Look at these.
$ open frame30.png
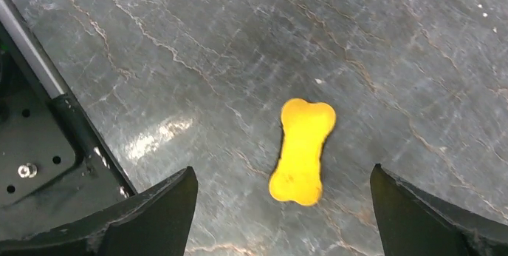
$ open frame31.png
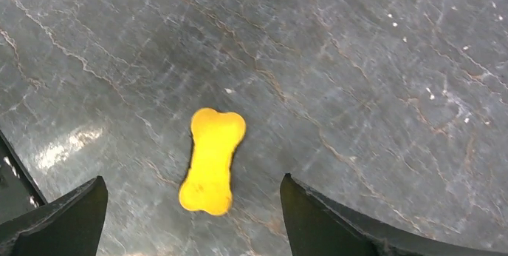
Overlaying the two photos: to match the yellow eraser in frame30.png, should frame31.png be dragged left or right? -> right
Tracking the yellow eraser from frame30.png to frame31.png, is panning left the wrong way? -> no
